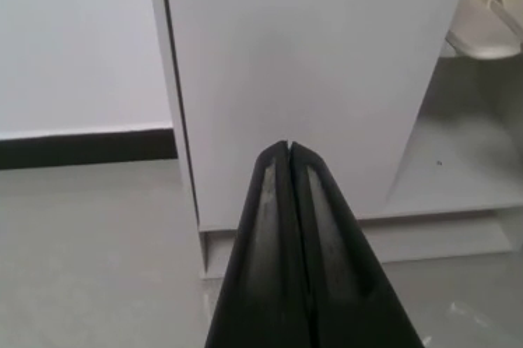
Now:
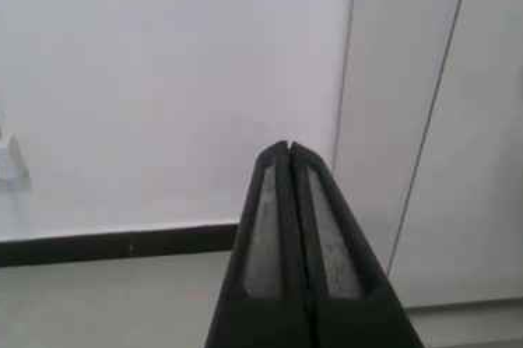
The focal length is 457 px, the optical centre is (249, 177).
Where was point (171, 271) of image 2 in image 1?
[15, 189]
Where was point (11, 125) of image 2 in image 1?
out of view
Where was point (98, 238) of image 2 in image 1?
out of view
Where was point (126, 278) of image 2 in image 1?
out of view
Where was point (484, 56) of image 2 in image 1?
out of view
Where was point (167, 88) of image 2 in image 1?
out of view
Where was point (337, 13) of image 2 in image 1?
out of view
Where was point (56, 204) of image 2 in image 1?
out of view
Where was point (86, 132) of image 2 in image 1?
out of view
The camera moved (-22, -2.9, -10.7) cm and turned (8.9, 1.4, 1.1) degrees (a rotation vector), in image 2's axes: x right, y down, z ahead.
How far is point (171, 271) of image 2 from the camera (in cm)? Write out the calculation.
In image 1: (15, 189)
Lens distortion: small
Corrected for the turn = (15, 189) rotated by (-8.9, -1.4, -1.1) degrees = (-3, 266)
Parallax in x = -3 - 171 = -174 px
Pixels from centre = -3 - 249 = -252 px
Depth = (focal length * move right - pixels from centre * move ahead) / parallax = (457 * (-22) - (-252) * (-10.7)) / (-174) = (-10054 - 2696.4) / (-174) = -12750.4 / (-174) = 73.3 cm
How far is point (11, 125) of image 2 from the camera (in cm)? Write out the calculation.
In image 1: out of view, so can't triangulate
Depth by eye ~ 59.4 cm
